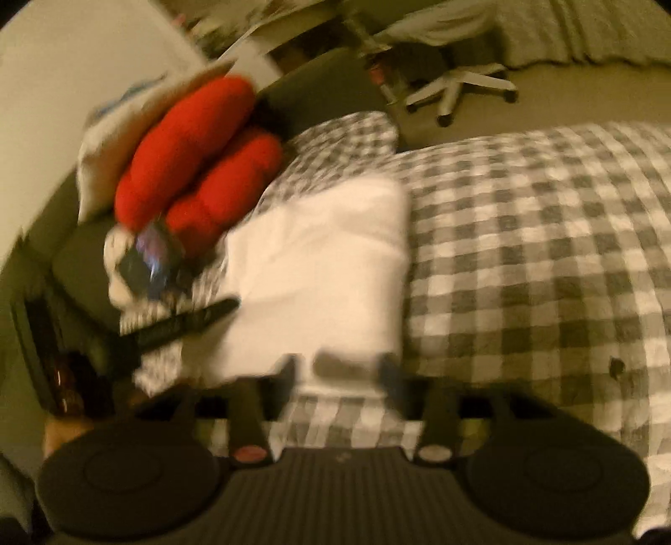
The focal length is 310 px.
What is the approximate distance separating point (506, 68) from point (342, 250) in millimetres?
1744

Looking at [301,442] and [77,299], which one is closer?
[301,442]

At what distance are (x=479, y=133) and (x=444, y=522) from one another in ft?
4.12

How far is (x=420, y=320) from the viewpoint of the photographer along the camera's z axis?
0.672 feet

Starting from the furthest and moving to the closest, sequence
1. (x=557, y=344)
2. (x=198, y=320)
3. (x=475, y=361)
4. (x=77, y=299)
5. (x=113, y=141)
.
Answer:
(x=77, y=299) → (x=113, y=141) → (x=198, y=320) → (x=475, y=361) → (x=557, y=344)

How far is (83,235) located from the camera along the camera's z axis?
24.37 inches

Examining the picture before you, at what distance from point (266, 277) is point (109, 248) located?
59.8 centimetres

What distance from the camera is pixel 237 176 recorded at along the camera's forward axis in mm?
483

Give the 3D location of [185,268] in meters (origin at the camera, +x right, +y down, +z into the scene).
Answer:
(-0.269, -0.035, 0.484)

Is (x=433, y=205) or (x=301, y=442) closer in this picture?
(x=301, y=442)

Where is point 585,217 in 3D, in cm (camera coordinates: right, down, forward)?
(17.2, -5.0, 16.8)

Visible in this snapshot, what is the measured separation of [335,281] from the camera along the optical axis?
21.6cm

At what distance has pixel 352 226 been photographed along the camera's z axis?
0.776ft

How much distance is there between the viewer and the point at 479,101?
1.13 metres

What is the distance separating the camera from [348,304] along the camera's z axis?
0.20m

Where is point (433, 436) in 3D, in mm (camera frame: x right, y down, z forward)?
(20, 33, 62)

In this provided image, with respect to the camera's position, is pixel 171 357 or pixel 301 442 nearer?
pixel 301 442

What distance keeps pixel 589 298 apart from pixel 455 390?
0.421ft

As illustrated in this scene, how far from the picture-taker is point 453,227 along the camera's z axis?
0.773 feet

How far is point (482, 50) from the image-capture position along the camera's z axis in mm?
1152

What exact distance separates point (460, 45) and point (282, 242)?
1637 millimetres

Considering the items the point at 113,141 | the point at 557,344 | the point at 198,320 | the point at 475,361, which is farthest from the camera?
the point at 113,141

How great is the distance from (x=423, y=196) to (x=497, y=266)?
0.12 metres
